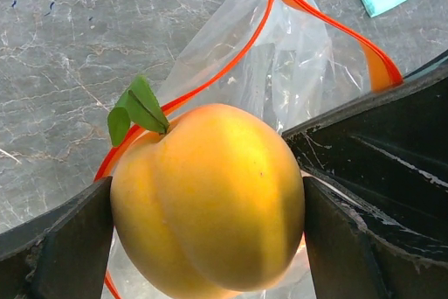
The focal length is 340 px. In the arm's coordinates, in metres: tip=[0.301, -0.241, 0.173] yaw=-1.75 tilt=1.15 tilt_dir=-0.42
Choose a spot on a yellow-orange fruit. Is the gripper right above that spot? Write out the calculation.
Yellow-orange fruit: at (209, 194)
Spot straight below the gripper: (208, 185)
Offset right in the image ≈ -0.017 m
Offset up in the image ≈ -0.006 m
Image right, in the arm's axes = (cos(yaw), sin(yaw)) = (cos(-1.75), sin(-1.75)) = (-0.178, -0.984)
Image up, in the arm's axes = (-sin(yaw), cos(yaw)) = (0.984, -0.178)
Move = offset right × image right + offset up × image up = -0.017 × (-0.178, -0.984) + (-0.006) × (0.984, -0.178) = (-0.003, 0.018) m
New position = tip + move = (0.301, -0.241) + (-0.003, 0.018) = (0.298, -0.223) m
Length of the move = √((-0.003)² + 0.018²) = 0.018 m
Lined up (within 0.02 m)? 0.018 < 0.02, so yes
